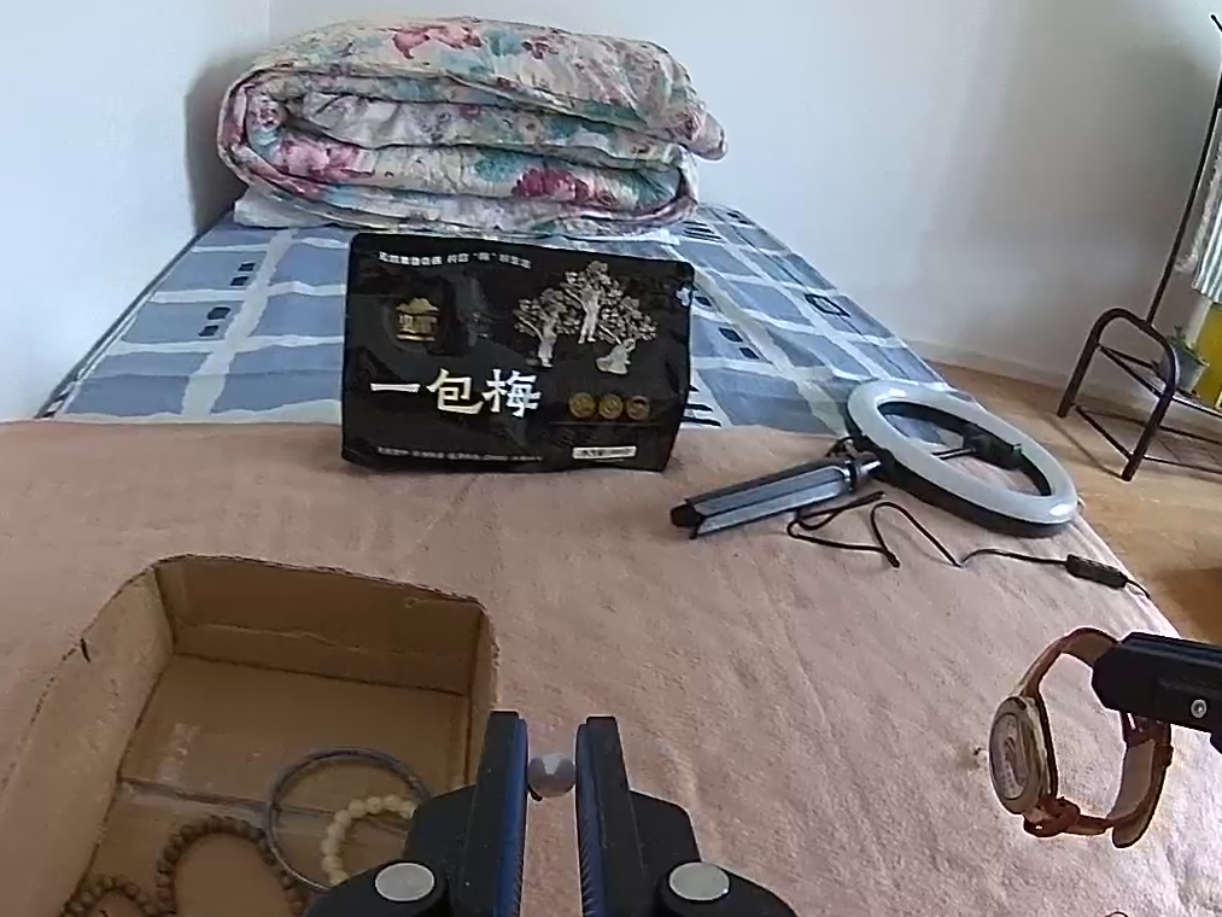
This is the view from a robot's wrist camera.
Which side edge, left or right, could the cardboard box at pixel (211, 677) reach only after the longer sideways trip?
right
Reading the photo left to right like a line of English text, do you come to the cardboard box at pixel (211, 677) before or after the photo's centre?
before
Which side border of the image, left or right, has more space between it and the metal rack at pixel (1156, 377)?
left
